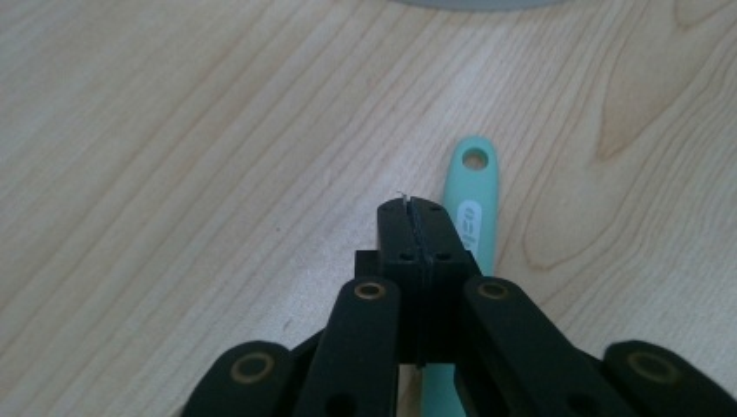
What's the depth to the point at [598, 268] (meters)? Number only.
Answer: 0.107
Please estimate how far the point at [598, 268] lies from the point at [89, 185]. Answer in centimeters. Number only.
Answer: 16.6
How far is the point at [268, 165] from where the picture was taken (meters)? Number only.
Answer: 0.125
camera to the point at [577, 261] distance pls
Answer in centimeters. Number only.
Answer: 10.8
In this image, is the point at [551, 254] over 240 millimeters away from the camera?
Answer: No
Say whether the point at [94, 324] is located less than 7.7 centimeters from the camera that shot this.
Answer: No
